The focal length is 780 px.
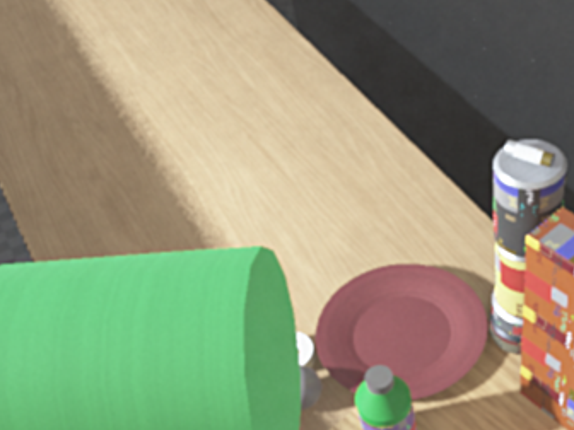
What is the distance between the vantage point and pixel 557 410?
85.2cm

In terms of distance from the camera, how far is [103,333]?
0.291 m

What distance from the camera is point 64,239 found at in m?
1.282

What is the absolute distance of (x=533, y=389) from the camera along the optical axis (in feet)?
2.867

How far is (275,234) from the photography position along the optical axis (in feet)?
3.934

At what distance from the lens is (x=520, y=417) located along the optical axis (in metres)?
0.886

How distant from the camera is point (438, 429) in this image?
2.949ft
